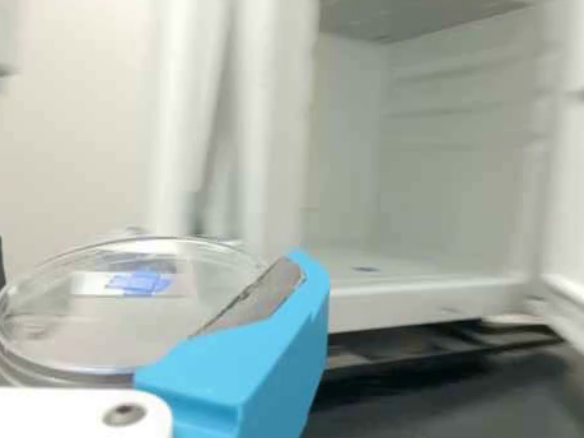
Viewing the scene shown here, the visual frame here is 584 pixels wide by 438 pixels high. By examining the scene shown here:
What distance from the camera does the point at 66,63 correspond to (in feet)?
3.71

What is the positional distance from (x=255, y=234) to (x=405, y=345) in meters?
0.17

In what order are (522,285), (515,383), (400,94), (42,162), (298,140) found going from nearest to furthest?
(298,140), (515,383), (522,285), (400,94), (42,162)

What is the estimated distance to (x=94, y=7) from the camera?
43.82 inches

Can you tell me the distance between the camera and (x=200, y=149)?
47.8cm

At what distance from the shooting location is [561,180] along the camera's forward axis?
51.5 centimetres

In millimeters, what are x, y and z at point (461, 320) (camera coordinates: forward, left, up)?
(556, -170, -102)

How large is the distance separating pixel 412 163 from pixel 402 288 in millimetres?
263

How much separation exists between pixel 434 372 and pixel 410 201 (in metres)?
0.27

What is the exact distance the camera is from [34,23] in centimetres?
112.0

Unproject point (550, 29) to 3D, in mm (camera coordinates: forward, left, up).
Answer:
(526, -246, 180)

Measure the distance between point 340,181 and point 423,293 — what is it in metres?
0.29

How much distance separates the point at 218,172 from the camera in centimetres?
47.4

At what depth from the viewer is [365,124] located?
75.5 cm

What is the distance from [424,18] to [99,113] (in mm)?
750

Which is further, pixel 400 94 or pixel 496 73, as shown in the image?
pixel 400 94

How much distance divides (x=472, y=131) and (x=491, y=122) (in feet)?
0.09

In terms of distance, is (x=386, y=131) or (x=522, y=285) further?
(x=386, y=131)

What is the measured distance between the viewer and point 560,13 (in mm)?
515

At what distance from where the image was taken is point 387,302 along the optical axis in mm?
472

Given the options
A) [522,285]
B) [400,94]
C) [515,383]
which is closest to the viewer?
[515,383]

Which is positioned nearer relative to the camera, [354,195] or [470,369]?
[470,369]

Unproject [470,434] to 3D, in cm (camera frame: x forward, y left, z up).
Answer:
(37.0, -11.8, -14.3)
